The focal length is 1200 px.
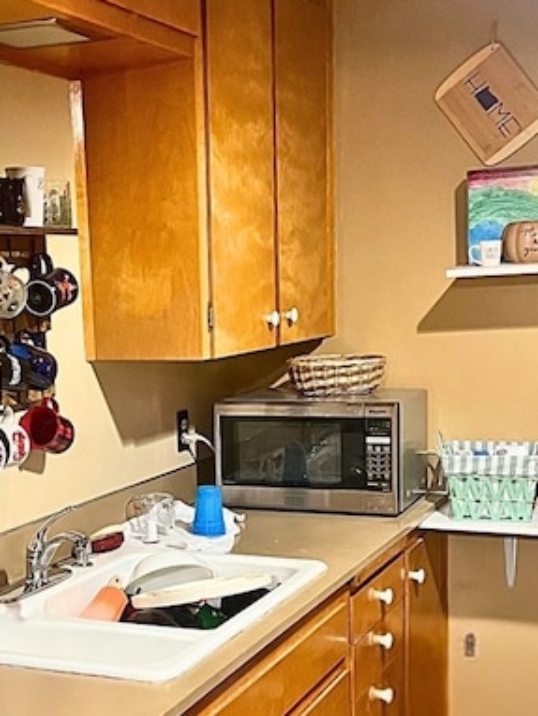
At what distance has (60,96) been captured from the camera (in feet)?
9.01

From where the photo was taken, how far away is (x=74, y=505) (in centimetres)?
276

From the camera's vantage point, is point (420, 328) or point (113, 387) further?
point (420, 328)

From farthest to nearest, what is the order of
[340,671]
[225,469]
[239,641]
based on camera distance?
[225,469]
[340,671]
[239,641]

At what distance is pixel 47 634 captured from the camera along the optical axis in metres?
2.20

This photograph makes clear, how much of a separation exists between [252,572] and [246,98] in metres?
1.15

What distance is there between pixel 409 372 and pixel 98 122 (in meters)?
1.28

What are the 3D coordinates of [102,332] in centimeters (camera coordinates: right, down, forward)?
(-40, -6, 286)

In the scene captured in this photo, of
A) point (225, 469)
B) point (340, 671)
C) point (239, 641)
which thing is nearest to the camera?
point (239, 641)

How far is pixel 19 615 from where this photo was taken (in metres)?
2.26

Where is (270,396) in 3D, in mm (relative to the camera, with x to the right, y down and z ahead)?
(4, 108, 3316)

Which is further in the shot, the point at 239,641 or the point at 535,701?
the point at 535,701

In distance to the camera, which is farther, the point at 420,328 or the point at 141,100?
the point at 420,328

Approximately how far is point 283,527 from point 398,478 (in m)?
0.34

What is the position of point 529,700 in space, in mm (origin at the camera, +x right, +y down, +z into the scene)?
(766, 1009, 3540)

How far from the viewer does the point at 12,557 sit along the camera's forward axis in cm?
248

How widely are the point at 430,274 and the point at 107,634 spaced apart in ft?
5.73

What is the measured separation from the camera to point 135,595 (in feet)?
7.96

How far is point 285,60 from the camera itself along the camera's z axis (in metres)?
3.22

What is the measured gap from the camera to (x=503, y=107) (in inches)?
135

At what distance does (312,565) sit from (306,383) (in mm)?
878

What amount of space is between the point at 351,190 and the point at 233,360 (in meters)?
0.61

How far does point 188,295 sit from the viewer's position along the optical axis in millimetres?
2752
